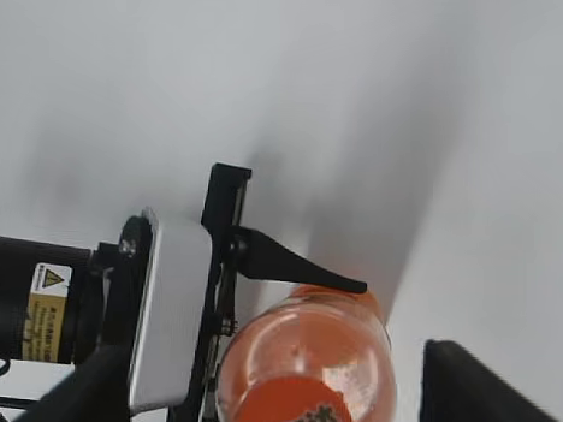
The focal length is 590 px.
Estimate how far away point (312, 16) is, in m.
0.361
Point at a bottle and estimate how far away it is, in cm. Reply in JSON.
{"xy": [306, 392], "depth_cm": 14.1}
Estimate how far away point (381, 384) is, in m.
0.187
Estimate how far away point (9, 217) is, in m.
0.395
